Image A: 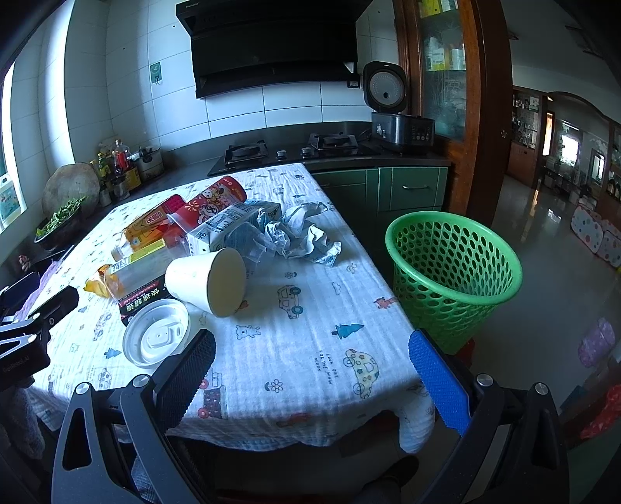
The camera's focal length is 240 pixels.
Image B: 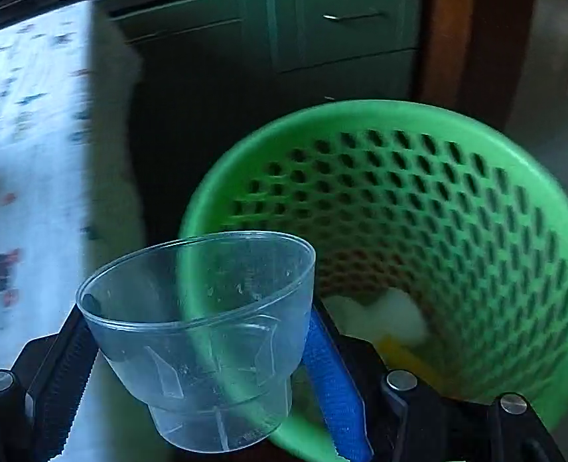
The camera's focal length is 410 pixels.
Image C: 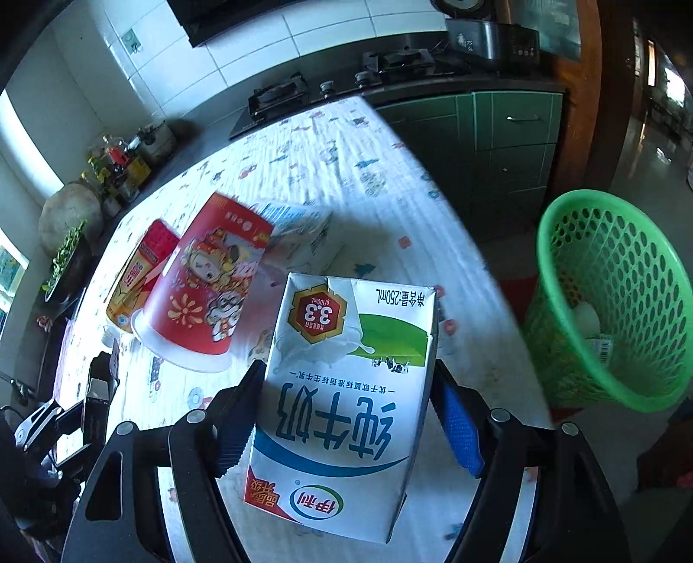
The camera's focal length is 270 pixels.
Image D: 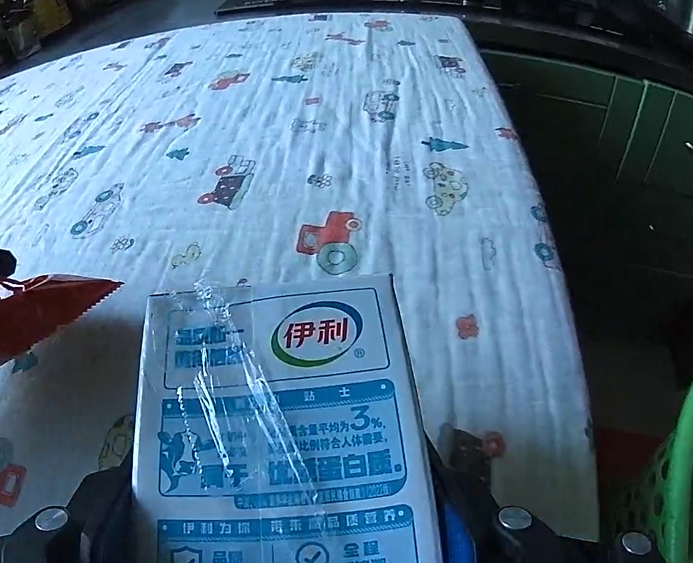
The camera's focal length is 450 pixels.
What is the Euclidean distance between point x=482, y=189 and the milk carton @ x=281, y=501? 23.1 centimeters
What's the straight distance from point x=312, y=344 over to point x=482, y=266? 14.5 centimeters
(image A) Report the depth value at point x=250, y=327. 24.3 centimeters
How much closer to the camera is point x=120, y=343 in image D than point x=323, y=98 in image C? 39.4 centimeters
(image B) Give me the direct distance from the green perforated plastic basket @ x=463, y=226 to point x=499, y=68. 82.0 centimeters
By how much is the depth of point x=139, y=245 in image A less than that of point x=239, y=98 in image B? 50.4 centimeters
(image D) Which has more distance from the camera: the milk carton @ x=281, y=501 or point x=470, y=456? point x=470, y=456
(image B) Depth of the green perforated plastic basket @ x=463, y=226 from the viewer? 34.6 centimeters
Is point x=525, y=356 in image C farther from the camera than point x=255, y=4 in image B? no
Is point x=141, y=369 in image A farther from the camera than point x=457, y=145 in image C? no
